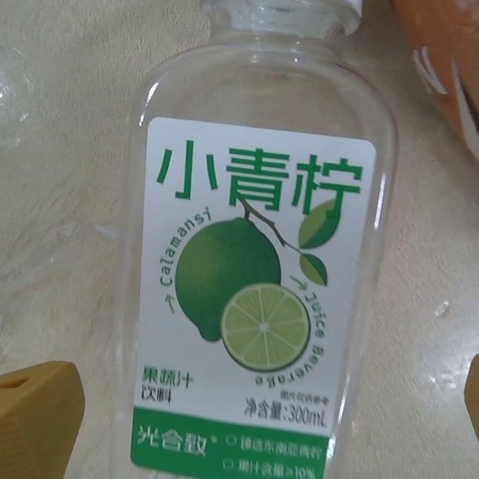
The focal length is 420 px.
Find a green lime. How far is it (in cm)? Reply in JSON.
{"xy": [264, 321], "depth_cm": 10.1}
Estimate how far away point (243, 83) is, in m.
0.092
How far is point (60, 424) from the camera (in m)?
0.086
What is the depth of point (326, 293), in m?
0.099
